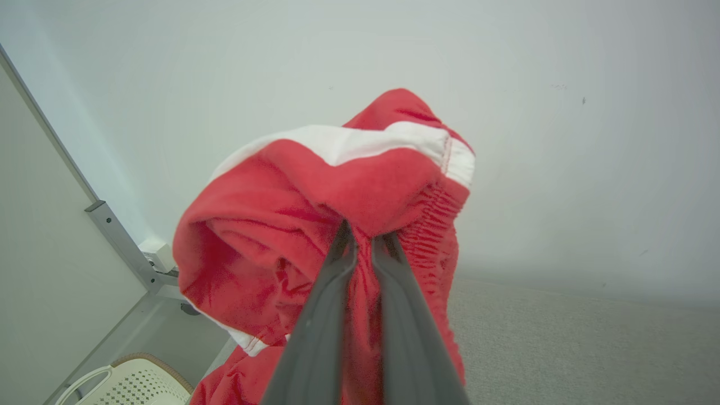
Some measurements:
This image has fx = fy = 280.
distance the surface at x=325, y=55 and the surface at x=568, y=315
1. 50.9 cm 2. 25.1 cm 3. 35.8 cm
1. 50.9 cm
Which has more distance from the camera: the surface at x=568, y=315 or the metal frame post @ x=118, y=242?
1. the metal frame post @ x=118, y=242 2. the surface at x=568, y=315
1. the metal frame post @ x=118, y=242
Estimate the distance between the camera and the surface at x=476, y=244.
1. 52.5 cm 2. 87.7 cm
1. 52.5 cm
